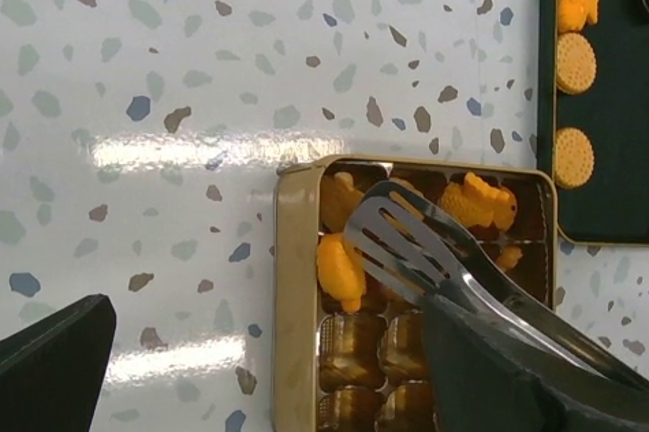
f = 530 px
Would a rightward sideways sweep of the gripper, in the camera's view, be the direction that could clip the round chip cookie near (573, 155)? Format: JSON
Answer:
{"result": "yes"}
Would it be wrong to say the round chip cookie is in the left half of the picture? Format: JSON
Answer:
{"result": "yes"}
